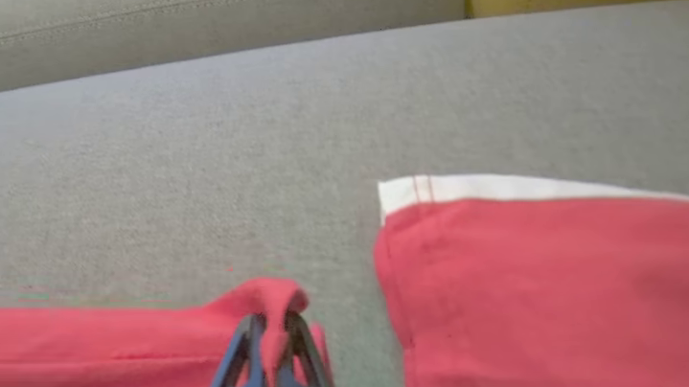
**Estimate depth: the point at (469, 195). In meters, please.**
0.17 meters

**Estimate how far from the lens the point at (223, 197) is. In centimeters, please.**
21 centimeters

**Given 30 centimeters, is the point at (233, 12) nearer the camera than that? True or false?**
False

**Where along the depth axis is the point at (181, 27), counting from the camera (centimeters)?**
44 centimeters

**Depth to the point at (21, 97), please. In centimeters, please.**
30 centimeters

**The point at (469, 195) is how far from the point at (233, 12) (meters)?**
0.35 meters

